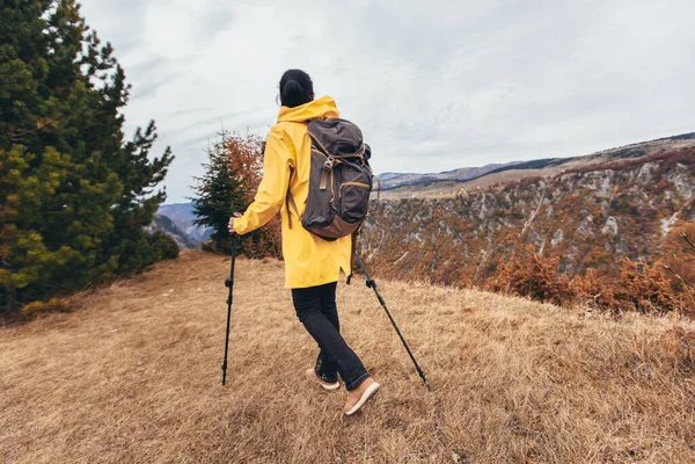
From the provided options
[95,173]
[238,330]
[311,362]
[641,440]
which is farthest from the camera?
[95,173]

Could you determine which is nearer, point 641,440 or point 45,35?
point 641,440

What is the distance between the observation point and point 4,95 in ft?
18.1

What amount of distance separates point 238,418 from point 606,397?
288 centimetres

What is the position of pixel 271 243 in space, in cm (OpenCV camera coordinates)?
(-355, 52, 1460)

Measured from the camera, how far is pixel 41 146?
6508 mm

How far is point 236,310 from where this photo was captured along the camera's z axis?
6141 millimetres

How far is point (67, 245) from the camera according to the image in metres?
6.41

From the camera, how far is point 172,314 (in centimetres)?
626

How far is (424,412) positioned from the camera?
2467mm

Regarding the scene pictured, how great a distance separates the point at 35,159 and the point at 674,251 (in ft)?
39.3

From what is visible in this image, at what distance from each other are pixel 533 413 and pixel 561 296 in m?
5.82

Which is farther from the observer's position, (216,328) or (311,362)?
(216,328)

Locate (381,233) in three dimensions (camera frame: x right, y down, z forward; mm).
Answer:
(473, 24, 4312)

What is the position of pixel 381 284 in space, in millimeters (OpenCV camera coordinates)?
(800, 1235, 7305)

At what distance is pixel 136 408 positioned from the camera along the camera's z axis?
2939mm

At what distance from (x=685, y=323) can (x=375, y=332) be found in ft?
10.9

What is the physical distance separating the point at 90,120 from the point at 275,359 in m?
7.50

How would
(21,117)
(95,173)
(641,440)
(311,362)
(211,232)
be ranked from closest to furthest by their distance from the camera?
(641,440)
(311,362)
(21,117)
(95,173)
(211,232)

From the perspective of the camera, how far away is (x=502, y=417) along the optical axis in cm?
227

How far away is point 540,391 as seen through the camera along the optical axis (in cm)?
251

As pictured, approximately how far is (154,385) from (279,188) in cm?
276

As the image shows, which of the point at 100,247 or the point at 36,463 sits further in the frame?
the point at 100,247
